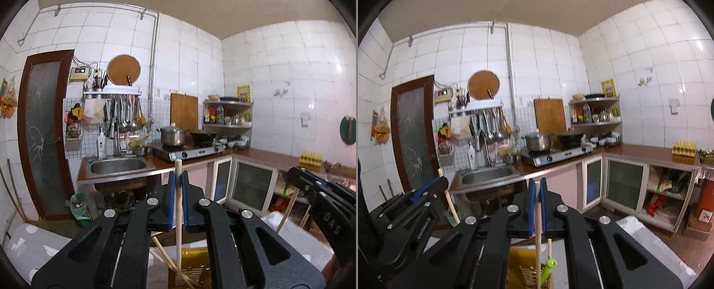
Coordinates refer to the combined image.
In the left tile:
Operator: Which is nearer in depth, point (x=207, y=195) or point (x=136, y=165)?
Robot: point (x=136, y=165)
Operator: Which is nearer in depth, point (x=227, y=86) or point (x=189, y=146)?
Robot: point (x=189, y=146)
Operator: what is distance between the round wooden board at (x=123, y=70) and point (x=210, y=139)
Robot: 3.9 feet
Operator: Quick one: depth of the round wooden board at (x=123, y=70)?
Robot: 4.0 feet
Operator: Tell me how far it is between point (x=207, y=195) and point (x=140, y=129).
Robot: 3.3 feet
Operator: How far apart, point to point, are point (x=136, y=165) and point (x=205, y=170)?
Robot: 2.2 feet
